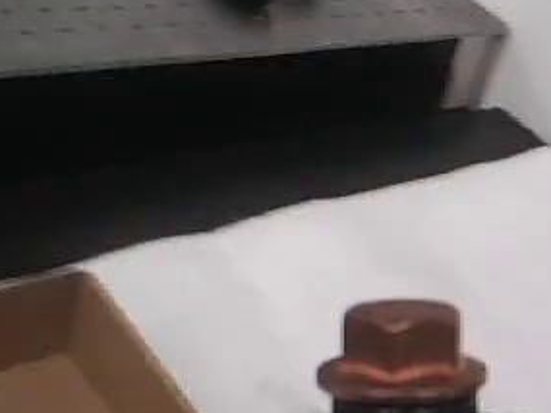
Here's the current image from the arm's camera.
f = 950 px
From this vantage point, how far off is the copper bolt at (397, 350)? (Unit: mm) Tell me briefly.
It's roughly 110 millimetres from the lens.
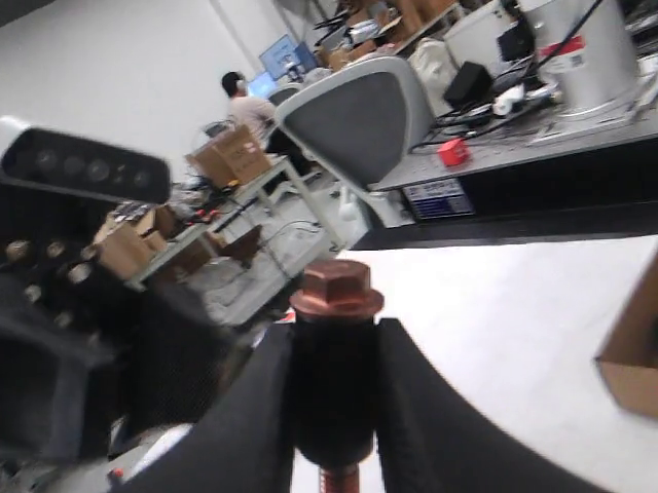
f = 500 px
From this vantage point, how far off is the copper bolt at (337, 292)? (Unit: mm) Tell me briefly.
It's roughly 107 millimetres from the lens.
